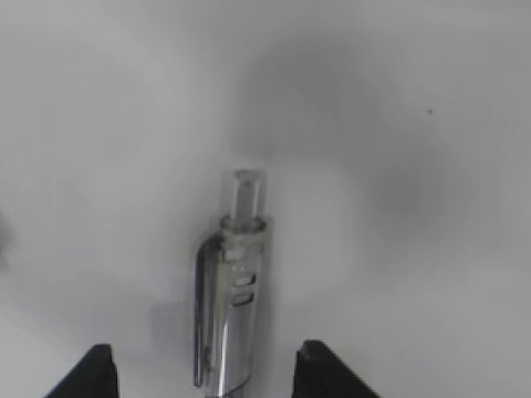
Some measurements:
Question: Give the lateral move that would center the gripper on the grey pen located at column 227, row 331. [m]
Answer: 0.007 m right

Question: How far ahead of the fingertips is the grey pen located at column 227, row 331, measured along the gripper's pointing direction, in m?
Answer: about 0.014 m

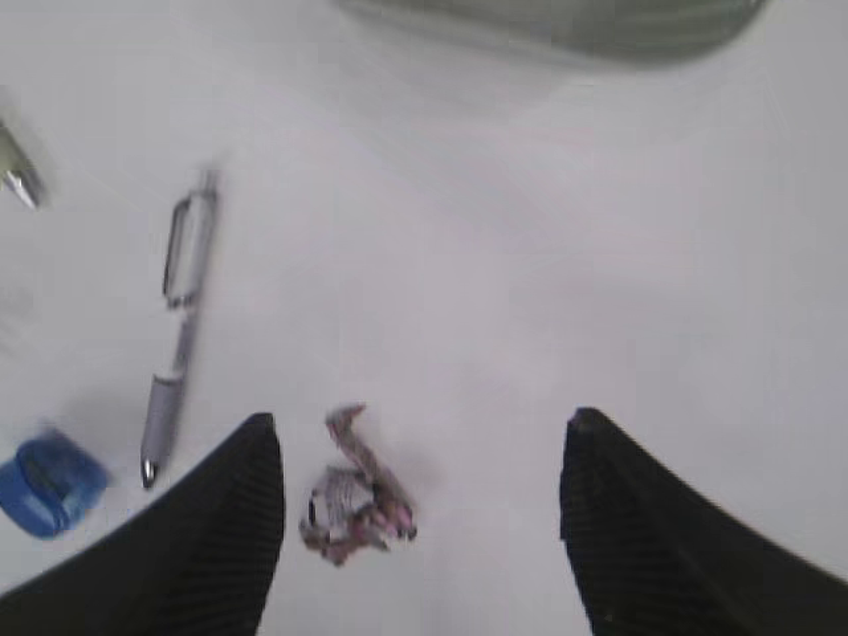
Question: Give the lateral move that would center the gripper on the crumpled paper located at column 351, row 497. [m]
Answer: 0.028 m left

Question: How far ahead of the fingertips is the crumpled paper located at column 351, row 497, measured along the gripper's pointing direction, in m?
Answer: about 0.125 m

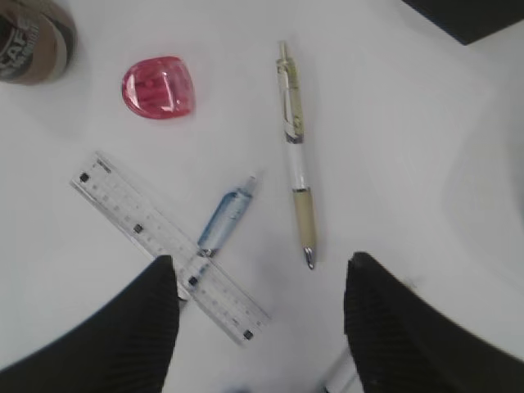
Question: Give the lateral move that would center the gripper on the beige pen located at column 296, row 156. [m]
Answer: 0.027 m right

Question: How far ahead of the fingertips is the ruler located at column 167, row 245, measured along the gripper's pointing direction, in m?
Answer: about 0.139 m

